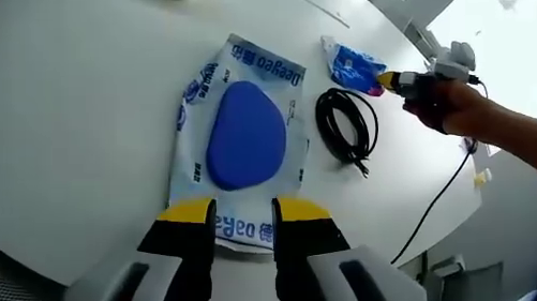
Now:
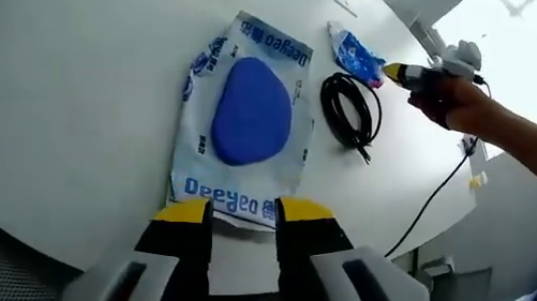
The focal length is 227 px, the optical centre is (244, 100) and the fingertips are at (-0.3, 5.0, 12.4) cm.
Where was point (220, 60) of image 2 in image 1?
[212, 86]
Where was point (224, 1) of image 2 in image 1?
[214, 22]
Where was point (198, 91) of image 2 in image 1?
[191, 119]
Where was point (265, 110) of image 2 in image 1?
[259, 133]
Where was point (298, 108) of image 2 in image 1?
[292, 129]
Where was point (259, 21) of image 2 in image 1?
[251, 44]
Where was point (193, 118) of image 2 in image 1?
[187, 146]
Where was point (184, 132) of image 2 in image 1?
[180, 161]
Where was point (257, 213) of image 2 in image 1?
[254, 237]
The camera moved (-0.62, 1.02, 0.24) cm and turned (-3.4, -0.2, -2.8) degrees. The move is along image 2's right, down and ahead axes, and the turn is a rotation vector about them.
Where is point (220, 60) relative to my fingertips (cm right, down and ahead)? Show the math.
Match in image 1: (212, 86)
Lens distortion: small
Corrected for the turn = (212, 86) rotated by (3.4, 0.2, 2.8) degrees = (214, 71)
Parallax in y = 71 - 60 = 11 px
Pixels from centre = 71 - 100 = -29 px
Depth = (focal length * move down - pixels from centre * move ahead) / parallax = (227 * 1.02 - (-29) * 0.24) / 11 = (231.54 - (-6.96)) / 11 = 238.5 / 11 = 21.7 cm
Right of the camera = (x - centre x) * depth / focal length = (220 - 244) * 21.7 / 227 = -2.3 cm
Down from the camera = (y - centre y) * depth / focal length = (60 - 100) * 21.7 / 227 = -3.8 cm
From the fingertips = (right, down, depth) - fingertips = (-2.3, -3.8, 21.7) - (-0.3, 5.0, 12.4) = (-2.0, -8.8, 9.3) cm
Would the fingertips close on that exact spot? no
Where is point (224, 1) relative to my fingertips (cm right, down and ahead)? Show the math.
Match in image 1: (214, 22)
Lens distortion: small
Corrected for the turn = (214, 22) rotated by (3.4, 0.2, 2.8) degrees = (218, 5)
Parallax in x = 218 - 224 = -6 px, too small to triangulate
Depth ~ 27.3 cm
Right of the camera ~ -2.6 cm
Down from the camera ~ -12.8 cm
From the fingertips = (right, down, depth) - fingertips = (-2.6, -12.8, 27.3) - (-0.3, 5.0, 12.4) = (-2.3, -17.8, 14.9) cm
Would the fingertips close on that exact spot? no
